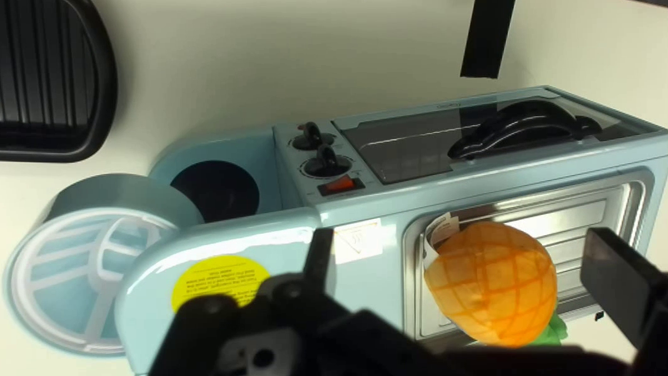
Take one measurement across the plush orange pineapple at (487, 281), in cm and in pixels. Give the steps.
Real span ≈ 9.4 cm
Edges: (423, 272), (557, 292)
Span in the image = √((557 - 423)² + (292 - 272)²) = 135 px
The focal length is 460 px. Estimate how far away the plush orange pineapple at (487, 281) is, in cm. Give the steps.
Depth = focal length × real span / span in the image = 460 × 9.4 / 135 = 32.0 cm
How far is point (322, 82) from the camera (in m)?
0.48
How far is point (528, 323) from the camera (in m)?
0.31
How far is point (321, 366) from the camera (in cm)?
9.8
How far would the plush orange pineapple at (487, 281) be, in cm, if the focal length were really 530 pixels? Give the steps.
Depth = focal length × real span / span in the image = 530 × 9.4 / 135 = 36.9 cm
